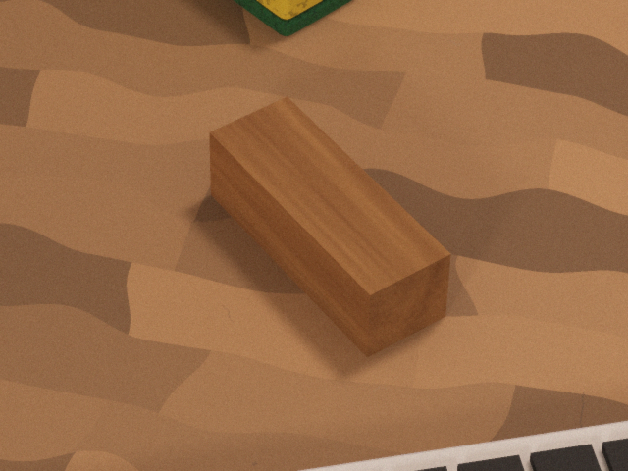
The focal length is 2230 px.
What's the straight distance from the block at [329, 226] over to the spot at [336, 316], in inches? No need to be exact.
Taking depth into account, the block at [329, 226] and the spot at [336, 316] are 1 inch apart.

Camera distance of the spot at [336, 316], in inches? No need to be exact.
The distance between the lens and the spot at [336, 316] is 24 inches.

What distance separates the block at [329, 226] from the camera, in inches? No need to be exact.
The estimated depth of the block at [329, 226] from the camera is 24 inches.

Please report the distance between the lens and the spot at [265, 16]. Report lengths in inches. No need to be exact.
The spot at [265, 16] has a depth from the camera of 28 inches.

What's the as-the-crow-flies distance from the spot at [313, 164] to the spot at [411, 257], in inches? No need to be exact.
Straight-line distance, the spot at [313, 164] to the spot at [411, 257]: 2 inches.

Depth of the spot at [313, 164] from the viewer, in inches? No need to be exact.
In this image, the depth of the spot at [313, 164] is roughly 25 inches.

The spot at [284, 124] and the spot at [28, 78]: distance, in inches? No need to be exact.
As the crow flies, the spot at [284, 124] to the spot at [28, 78] is 4 inches.

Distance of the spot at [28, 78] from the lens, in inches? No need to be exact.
The spot at [28, 78] is at a depth of 27 inches.

